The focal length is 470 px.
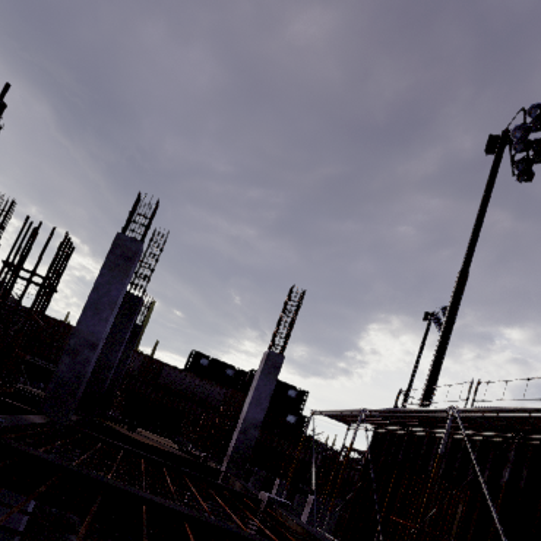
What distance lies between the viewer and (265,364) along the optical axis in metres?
15.0

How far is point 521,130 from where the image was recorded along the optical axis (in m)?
18.1

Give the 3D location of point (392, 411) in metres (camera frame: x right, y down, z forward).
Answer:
(3.10, 3.78, 12.47)

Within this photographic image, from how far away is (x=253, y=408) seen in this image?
47.5 feet

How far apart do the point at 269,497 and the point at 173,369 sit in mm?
32621

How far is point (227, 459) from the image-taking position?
1391 centimetres

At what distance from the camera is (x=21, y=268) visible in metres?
4.48

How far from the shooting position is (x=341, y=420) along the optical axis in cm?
1720

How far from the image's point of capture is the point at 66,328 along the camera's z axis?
1526 inches

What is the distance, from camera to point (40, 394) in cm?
1441

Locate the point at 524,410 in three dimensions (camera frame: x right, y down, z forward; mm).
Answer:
(4147, 2422, 8342)

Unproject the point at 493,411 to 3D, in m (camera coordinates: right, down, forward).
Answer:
(4.08, 2.73, 9.24)

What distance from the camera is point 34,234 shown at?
465 centimetres
